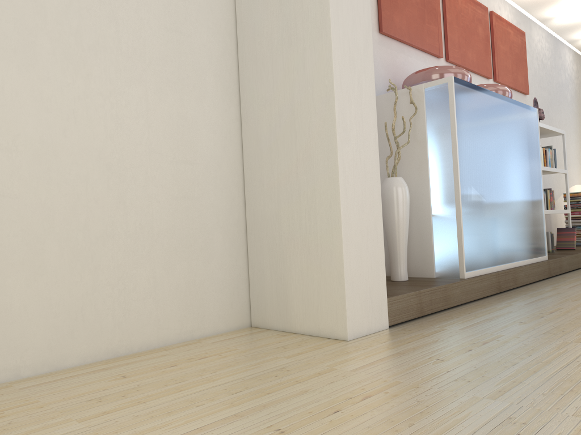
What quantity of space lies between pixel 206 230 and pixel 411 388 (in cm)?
147

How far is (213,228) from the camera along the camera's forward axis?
9.19ft

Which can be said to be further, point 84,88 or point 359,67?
point 359,67

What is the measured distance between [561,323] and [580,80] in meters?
7.01

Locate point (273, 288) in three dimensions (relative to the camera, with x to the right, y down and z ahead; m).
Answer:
(-0.10, 0.39, 2.81)

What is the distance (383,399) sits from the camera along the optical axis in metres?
1.60

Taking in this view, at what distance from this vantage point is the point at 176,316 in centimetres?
260

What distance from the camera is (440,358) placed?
80.5 inches

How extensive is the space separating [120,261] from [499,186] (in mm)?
2895

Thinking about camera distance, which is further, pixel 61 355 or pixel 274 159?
pixel 274 159

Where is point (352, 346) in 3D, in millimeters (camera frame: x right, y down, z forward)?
(289, 600, 2337)

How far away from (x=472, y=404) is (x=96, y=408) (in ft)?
3.93

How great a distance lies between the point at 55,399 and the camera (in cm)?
177

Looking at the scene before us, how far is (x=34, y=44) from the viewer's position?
2178 millimetres

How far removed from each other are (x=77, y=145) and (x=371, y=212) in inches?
58.0

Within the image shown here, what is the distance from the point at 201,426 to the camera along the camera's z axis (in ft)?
4.77

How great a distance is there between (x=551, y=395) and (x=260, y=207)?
5.76 feet

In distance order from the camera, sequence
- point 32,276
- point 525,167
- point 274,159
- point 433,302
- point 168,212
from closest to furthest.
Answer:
point 32,276 → point 168,212 → point 274,159 → point 433,302 → point 525,167

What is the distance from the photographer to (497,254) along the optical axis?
12.5 feet

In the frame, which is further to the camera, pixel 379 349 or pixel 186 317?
pixel 186 317

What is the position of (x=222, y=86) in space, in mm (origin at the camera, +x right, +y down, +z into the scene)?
(-394, -754, 2903)

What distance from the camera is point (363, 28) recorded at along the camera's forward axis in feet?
8.81

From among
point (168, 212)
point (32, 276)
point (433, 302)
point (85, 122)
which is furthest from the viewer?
point (433, 302)
